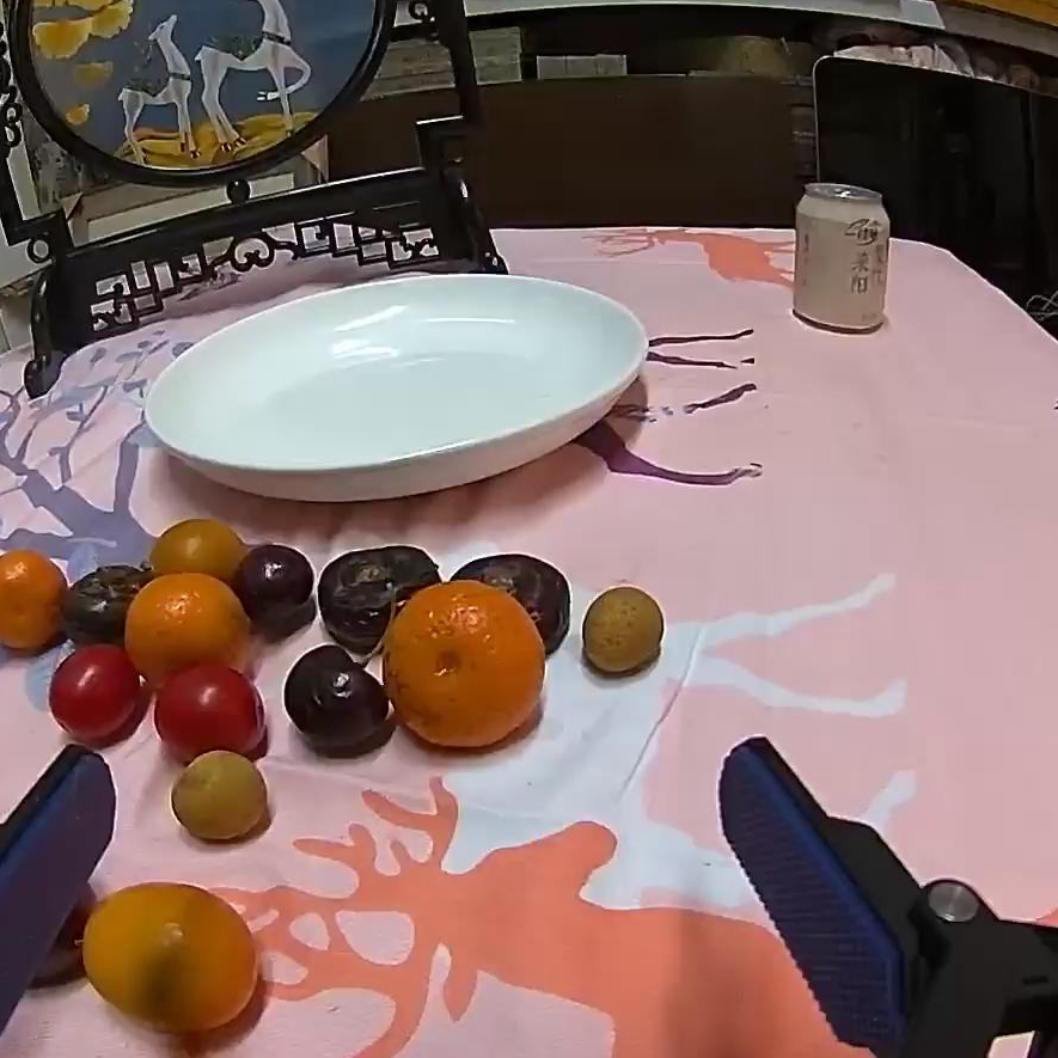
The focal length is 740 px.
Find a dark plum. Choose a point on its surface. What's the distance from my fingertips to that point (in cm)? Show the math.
Where the fingertips would meet: at (426, 742), depth ≈ 12.9 cm
Dark plum: at (332, 699), depth ≈ 19.9 cm
Ahead = object depth - fingertip depth = 19.9 - 12.9 = 7.0 cm
Right of the fingertips ≈ -2.5 cm
Down from the fingertips ≈ 0.8 cm
Total distance = √(ahead² + right² + down²) = √(7.0² + (-2.5)² + 0.8²) = 7.5 cm
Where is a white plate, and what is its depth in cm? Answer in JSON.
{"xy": [399, 386], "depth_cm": 40.0}
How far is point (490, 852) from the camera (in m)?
0.172
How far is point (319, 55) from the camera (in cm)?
48.6
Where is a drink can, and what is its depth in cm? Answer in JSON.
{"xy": [837, 219], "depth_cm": 36.9}
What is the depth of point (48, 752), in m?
0.219
